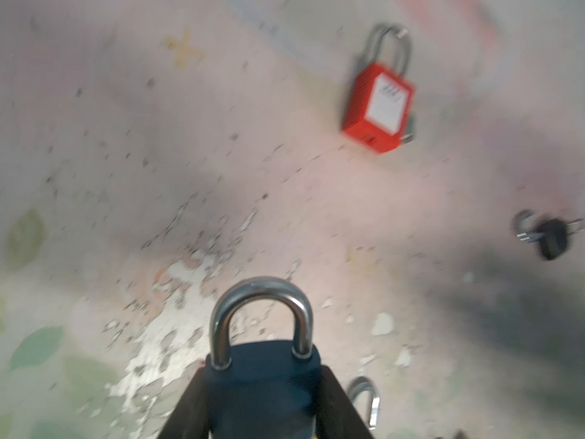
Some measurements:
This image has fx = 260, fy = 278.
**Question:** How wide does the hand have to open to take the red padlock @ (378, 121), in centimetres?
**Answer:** approx. 4.2 centimetres

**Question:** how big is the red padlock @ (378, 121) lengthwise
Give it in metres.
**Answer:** approx. 0.104 metres

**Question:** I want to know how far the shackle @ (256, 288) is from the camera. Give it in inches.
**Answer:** approx. 3.1 inches

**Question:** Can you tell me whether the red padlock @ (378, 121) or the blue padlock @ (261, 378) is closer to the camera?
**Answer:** the blue padlock

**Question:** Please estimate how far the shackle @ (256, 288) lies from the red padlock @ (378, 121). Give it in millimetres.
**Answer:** approx. 157 millimetres

